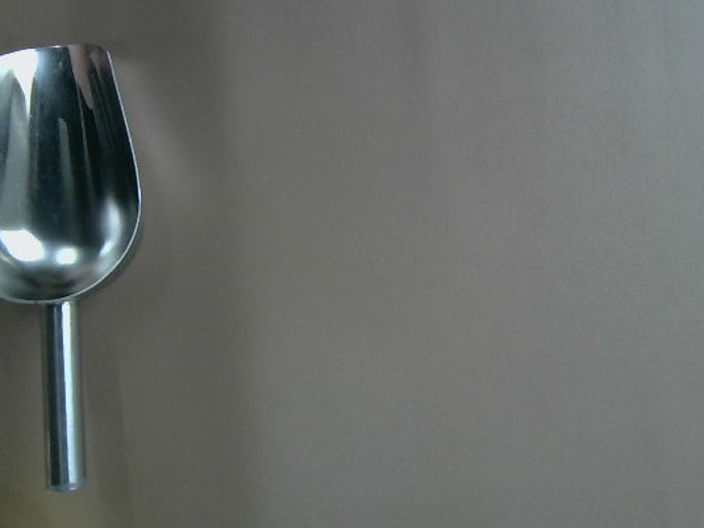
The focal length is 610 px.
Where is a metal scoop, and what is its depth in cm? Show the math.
Pixel: (46, 174)
Opposite edges: (48, 48), (48, 482)
Size in the image = 482 - 48 = 434 px
Physical size ≈ 23.4 cm
Depth = focal length · physical size / size in the image = 610 · 23.4 / 434 = 32.9 cm
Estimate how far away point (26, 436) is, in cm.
35.9
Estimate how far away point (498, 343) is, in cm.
36.5
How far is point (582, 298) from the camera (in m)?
0.37
